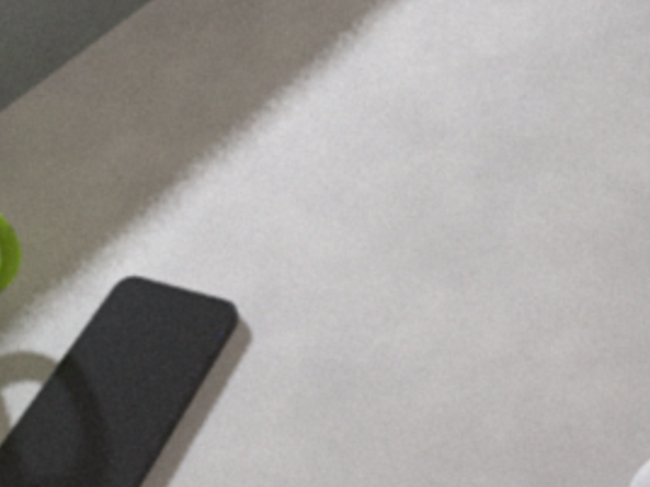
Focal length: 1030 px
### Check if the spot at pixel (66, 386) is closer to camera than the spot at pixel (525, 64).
yes

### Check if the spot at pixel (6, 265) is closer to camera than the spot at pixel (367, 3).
yes

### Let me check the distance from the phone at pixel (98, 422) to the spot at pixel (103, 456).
The distance of the phone at pixel (98, 422) from the spot at pixel (103, 456) is about 18 millimeters.

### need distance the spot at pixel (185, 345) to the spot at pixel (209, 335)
The distance of the spot at pixel (185, 345) from the spot at pixel (209, 335) is about 12 millimeters.

